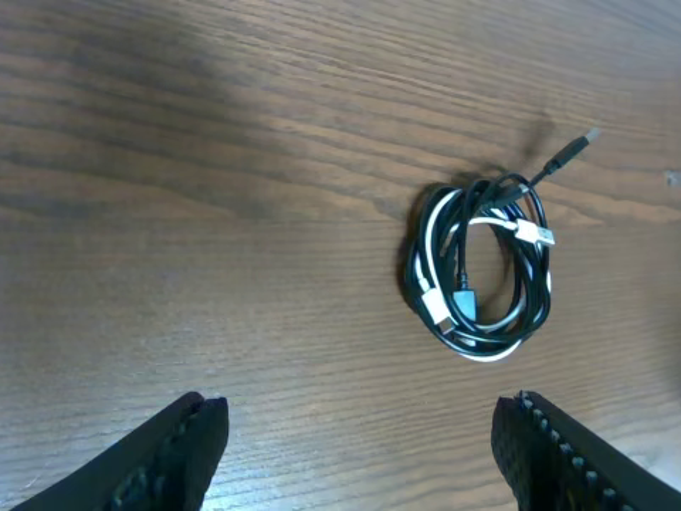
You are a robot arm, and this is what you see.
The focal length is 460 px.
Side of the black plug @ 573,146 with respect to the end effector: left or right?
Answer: right
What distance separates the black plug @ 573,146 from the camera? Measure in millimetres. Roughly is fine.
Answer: 303
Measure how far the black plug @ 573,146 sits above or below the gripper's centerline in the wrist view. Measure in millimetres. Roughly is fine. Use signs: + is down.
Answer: -3
